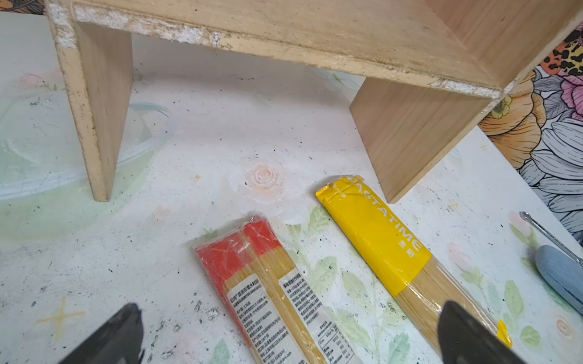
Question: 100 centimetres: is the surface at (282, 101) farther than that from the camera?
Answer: No

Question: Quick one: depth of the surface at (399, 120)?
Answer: Roughly 44.1 centimetres from the viewpoint.

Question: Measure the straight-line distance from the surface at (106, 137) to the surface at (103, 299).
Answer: 14.1 centimetres or so.

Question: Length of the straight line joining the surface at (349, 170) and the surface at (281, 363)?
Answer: Best guess: 27.7 centimetres.

